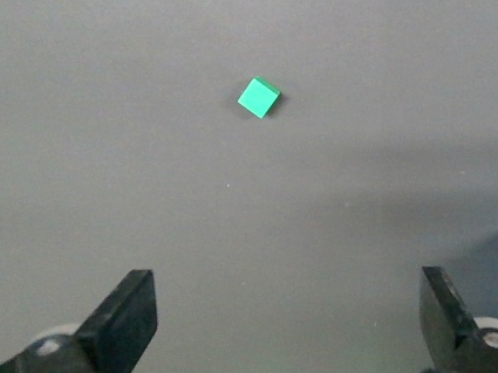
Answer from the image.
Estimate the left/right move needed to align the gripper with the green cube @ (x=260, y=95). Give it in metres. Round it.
0.06 metres left.
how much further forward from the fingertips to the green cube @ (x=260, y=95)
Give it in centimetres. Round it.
Roughly 39 centimetres.
